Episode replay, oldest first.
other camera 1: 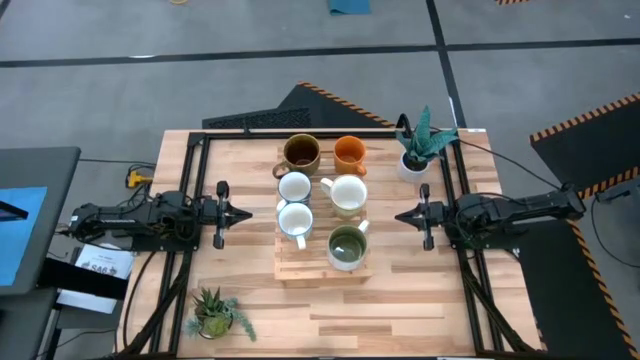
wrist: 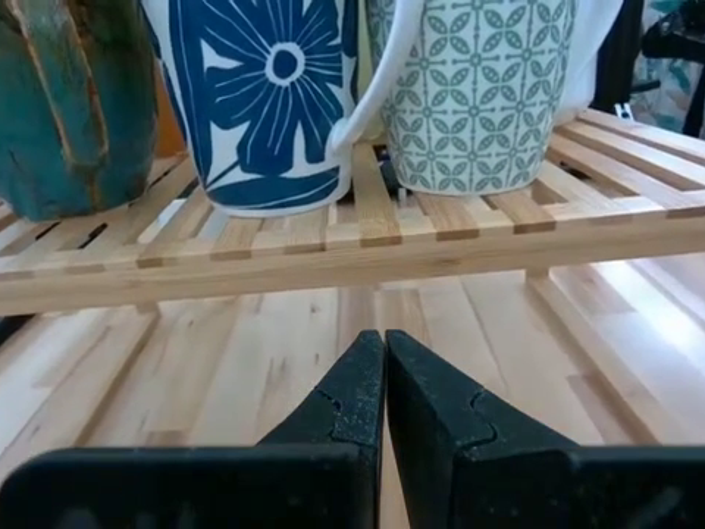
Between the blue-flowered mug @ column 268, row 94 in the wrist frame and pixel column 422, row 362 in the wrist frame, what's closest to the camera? pixel column 422, row 362 in the wrist frame
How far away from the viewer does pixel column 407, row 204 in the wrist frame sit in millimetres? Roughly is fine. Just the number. 201
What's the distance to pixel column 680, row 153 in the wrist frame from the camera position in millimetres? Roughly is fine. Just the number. 236
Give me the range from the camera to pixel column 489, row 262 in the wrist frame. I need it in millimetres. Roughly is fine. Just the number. 177
